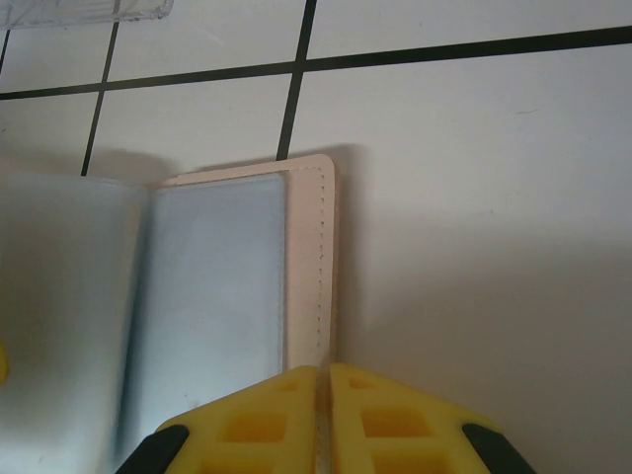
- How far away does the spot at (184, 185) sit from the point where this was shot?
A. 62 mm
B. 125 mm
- B. 125 mm
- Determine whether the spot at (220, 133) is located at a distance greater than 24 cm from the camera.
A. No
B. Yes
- A. No
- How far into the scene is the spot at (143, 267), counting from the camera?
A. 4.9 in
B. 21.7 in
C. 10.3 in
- A. 4.9 in
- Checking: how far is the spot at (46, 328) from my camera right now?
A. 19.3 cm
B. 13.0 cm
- B. 13.0 cm
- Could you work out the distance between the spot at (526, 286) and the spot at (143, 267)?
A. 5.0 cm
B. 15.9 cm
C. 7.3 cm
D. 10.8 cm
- D. 10.8 cm
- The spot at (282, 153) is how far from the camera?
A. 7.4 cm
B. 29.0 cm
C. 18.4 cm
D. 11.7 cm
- D. 11.7 cm
